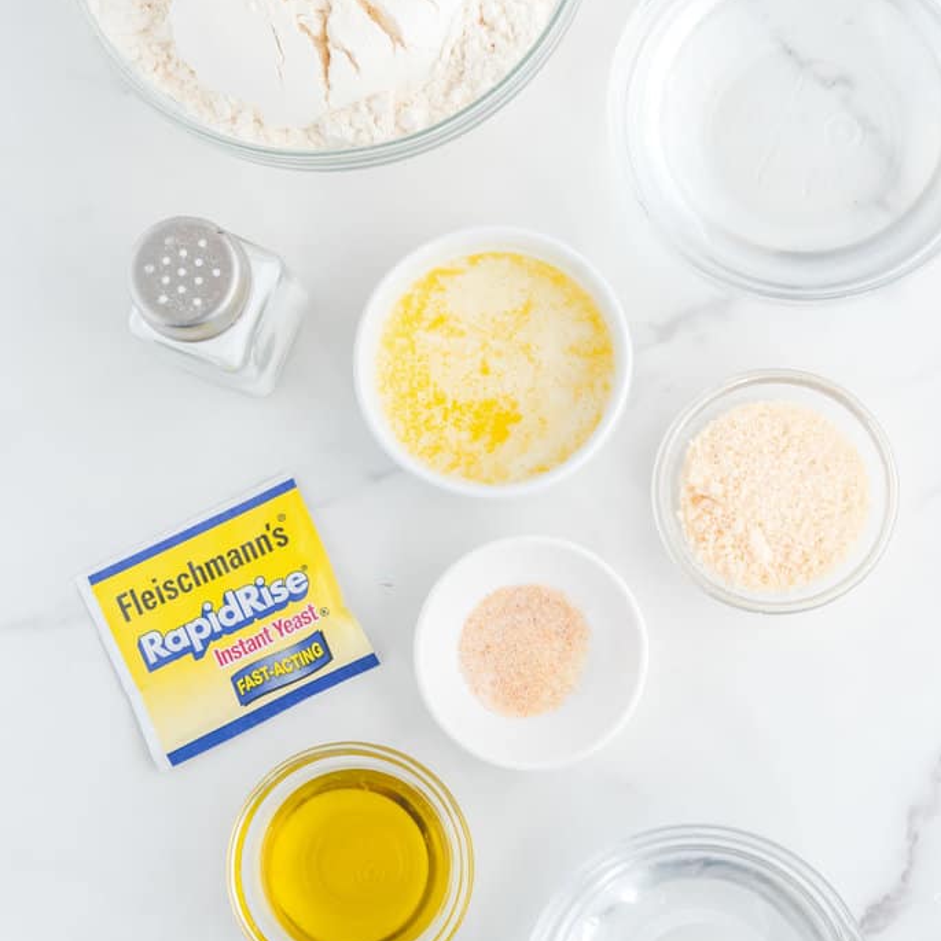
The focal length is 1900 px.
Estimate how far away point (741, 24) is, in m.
0.693
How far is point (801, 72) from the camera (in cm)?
69.0
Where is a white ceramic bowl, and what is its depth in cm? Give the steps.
Position in the image: (454, 253)
Edge pixels: (355, 366), (625, 323)
Size in the image = √((625 − 355)² + (366 − 323)²) = 273 px
Actual size ≈ 9.6 cm
Distance = focal length × actual size / size in the image = 1900 × 9.6 / 273 = 66.8 cm
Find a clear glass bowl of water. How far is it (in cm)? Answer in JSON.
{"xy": [808, 105], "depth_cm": 68.9}
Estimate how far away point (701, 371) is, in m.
0.693
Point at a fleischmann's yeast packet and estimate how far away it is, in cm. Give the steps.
Position in the image: (224, 621)
Edge pixels: (125, 690), (327, 555)
Size in the image = √((327 − 125)² + (690 − 555)²) = 243 px
Actual size ≈ 8.7 cm
Distance = focal length × actual size / size in the image = 1900 × 8.7 / 243 = 68.0 cm
